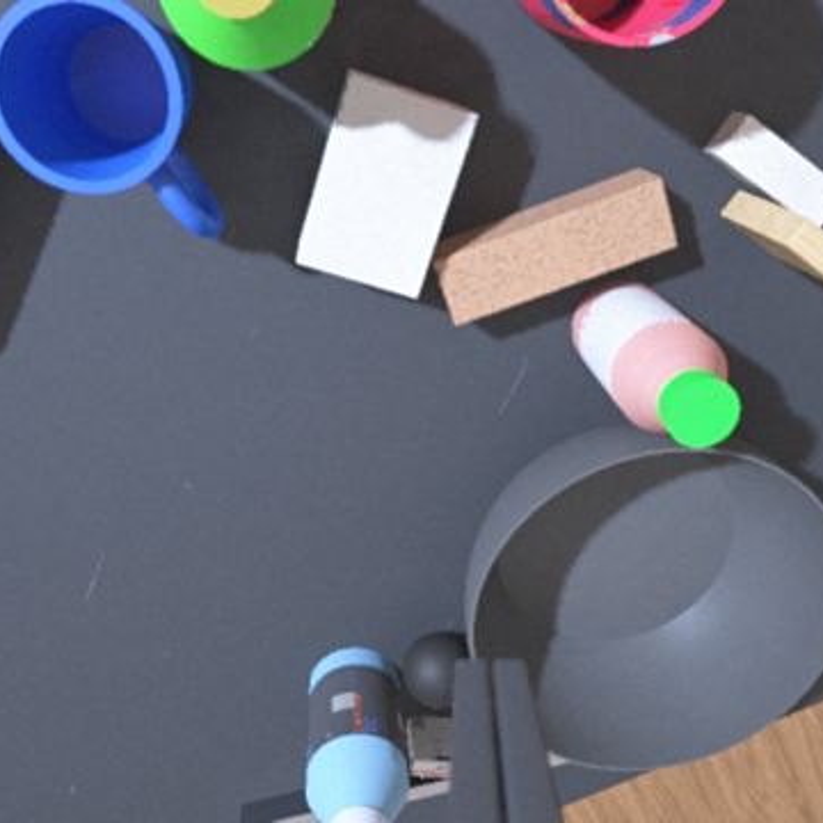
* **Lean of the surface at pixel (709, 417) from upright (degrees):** 90
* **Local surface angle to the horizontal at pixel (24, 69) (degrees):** 85
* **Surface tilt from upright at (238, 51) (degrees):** 34
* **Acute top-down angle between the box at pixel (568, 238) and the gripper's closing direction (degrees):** 19
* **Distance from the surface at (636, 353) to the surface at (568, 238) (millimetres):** 68
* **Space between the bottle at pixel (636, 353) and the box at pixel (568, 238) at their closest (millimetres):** 18
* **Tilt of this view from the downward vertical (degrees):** 23
